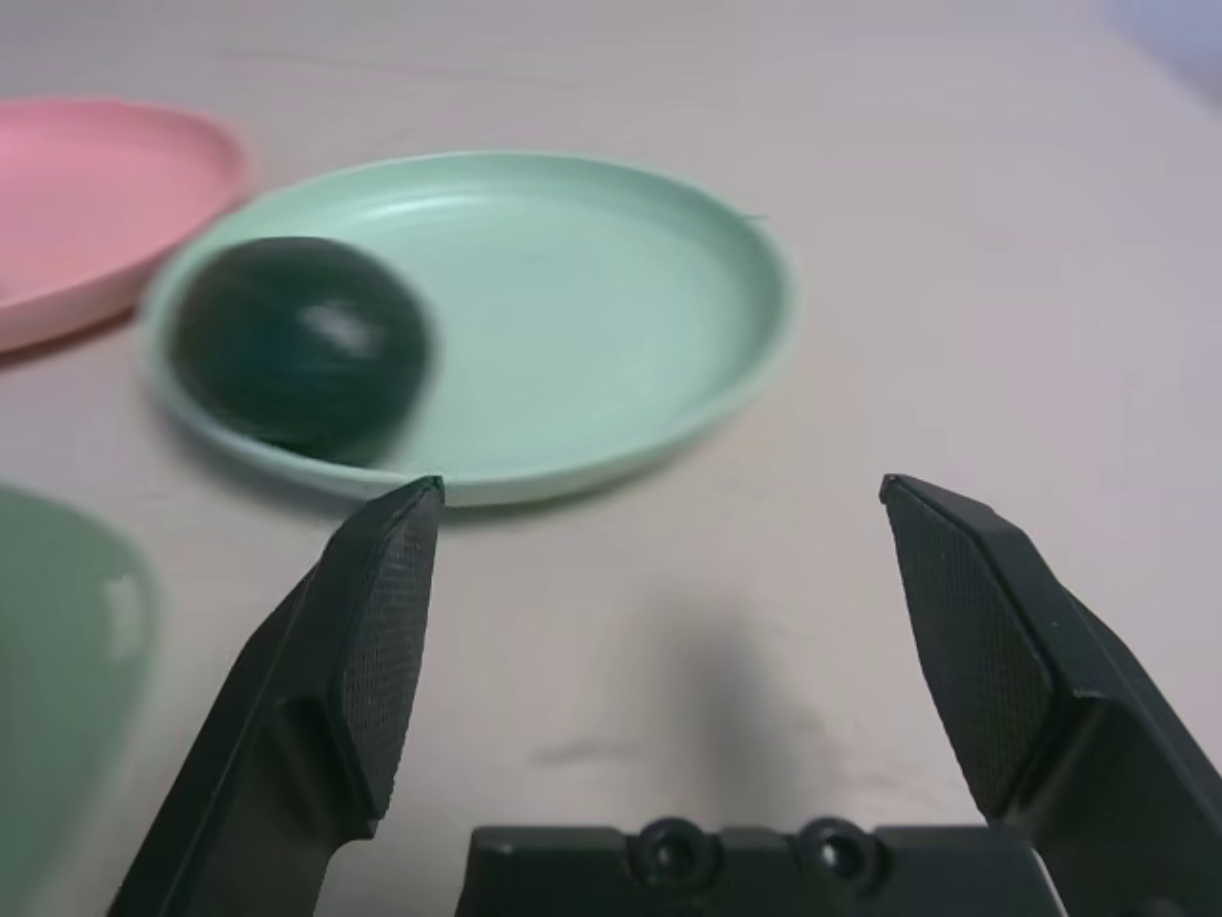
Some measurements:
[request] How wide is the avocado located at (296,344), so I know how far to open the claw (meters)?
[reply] approximately 0.055 m
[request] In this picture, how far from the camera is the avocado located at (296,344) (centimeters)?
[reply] approximately 16.2 cm
